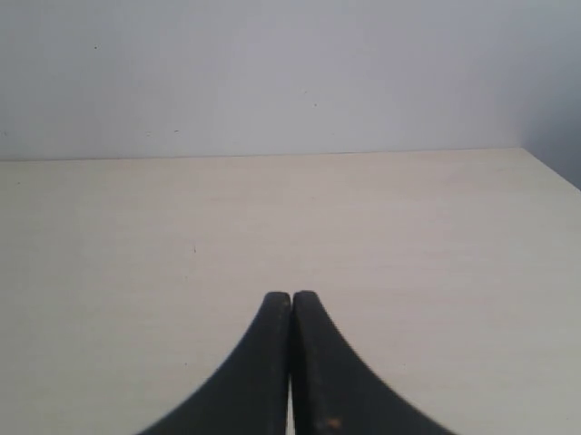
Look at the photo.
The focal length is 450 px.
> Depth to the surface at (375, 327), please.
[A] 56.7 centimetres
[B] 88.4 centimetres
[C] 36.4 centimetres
[C]
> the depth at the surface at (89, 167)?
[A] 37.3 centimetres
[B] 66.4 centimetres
[B]
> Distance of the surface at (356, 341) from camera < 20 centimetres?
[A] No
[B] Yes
[A]
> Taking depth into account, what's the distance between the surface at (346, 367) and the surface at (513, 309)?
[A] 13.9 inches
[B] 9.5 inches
[A]
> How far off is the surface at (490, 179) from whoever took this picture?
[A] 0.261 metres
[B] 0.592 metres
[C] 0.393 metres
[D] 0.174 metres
[B]
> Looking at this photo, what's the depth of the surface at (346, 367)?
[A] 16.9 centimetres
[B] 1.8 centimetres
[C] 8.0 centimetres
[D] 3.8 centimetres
[C]
